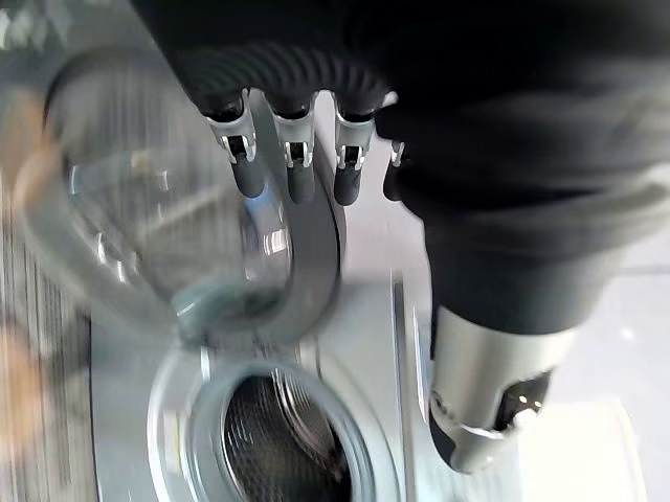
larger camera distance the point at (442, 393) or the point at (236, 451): the point at (236, 451)
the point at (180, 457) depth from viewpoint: 607 mm
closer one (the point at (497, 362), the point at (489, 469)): the point at (497, 362)
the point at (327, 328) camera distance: 475 mm
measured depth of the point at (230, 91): 85 mm
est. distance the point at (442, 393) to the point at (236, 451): 636 mm
